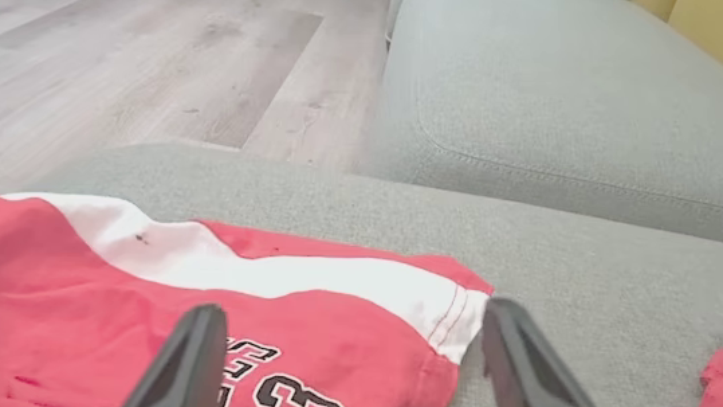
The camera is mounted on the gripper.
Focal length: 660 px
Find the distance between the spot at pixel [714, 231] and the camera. Depth: 63.1 cm.
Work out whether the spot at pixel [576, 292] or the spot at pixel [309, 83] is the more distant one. Farther: the spot at pixel [309, 83]
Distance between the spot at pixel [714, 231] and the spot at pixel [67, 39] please About 163.7 cm.
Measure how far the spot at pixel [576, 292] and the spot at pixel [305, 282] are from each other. About 15.9 cm apart.
